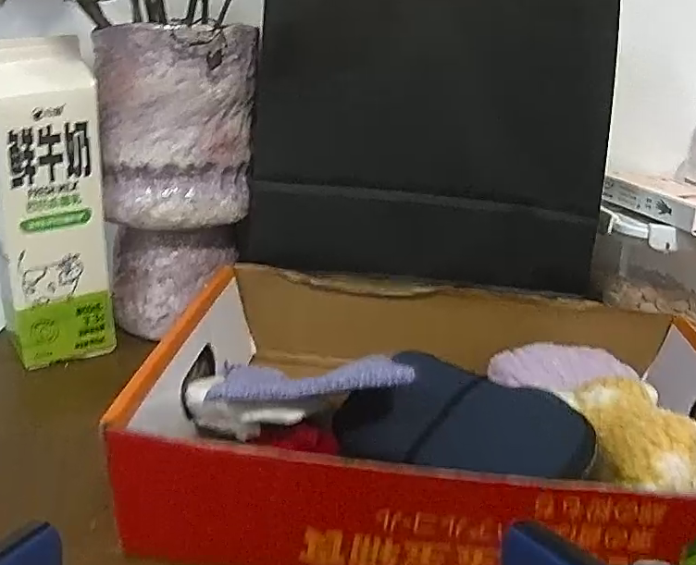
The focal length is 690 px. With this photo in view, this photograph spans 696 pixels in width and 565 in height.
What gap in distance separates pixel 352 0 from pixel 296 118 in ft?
0.306

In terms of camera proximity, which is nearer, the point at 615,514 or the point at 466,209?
the point at 615,514

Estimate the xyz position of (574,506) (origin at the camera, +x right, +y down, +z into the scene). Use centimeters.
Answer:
(9.3, 8.7, 25.7)

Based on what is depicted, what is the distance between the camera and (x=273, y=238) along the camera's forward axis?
19.60 inches

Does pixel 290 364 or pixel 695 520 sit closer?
pixel 695 520

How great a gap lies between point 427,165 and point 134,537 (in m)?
0.319

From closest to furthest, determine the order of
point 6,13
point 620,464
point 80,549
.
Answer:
1. point 80,549
2. point 620,464
3. point 6,13

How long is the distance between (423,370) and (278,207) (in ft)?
0.607

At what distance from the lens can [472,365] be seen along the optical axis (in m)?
0.485

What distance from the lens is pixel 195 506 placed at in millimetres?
274

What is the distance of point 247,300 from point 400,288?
0.351ft

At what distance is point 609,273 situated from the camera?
1.676ft

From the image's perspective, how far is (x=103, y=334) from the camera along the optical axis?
1.595ft

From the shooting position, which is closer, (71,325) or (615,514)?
(615,514)

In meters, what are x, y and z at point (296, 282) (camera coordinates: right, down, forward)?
(-0.035, 0.000, 0.478)

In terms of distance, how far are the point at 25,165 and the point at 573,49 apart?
37.8cm

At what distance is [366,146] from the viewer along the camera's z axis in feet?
1.580

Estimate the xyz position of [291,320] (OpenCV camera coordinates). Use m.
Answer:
(-0.040, 0.027, 0.486)

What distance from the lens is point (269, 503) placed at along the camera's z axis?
26.9cm

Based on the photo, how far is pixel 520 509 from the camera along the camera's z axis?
260 mm

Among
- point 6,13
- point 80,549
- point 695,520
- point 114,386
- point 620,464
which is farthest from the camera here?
point 6,13

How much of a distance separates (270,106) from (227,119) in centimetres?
3.2

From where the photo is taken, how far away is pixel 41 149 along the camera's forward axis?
0.419 m
